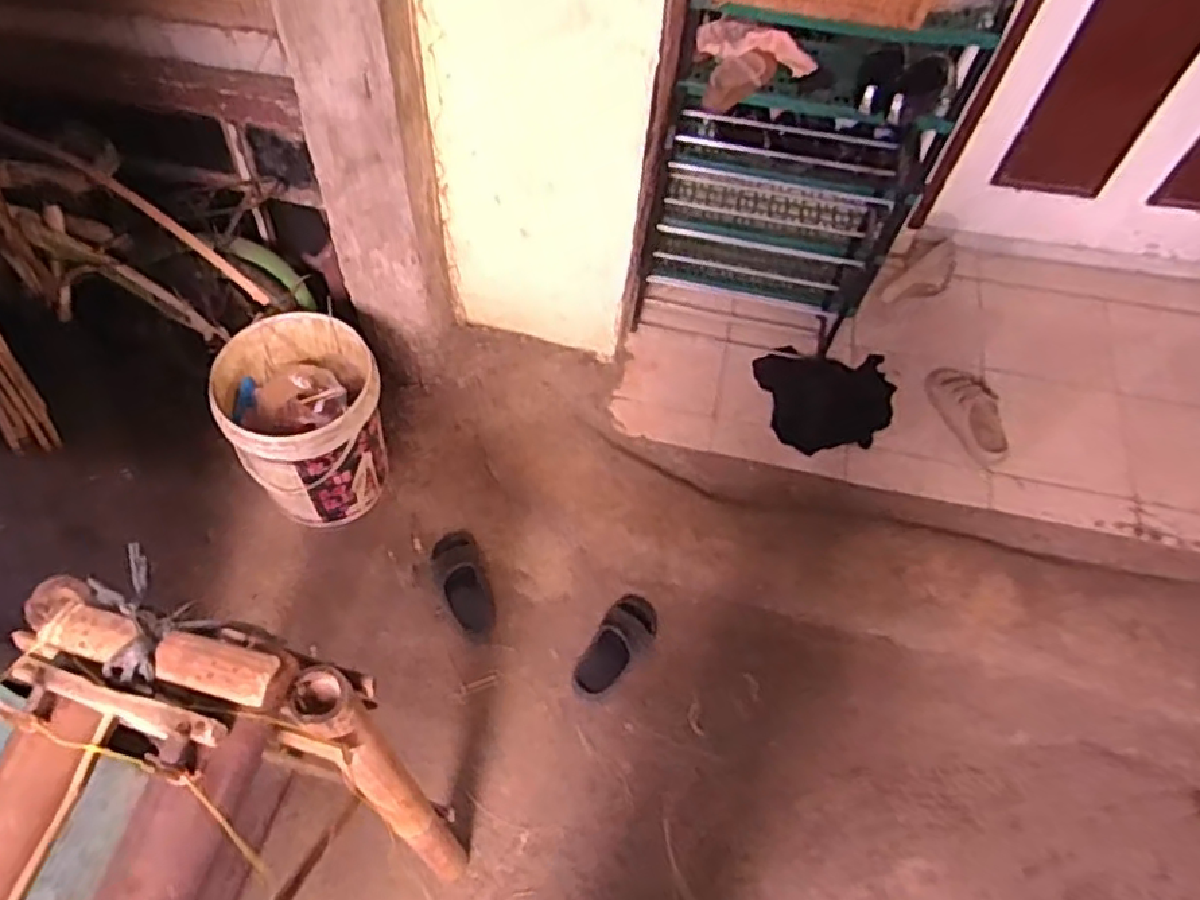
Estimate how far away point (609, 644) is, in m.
1.550
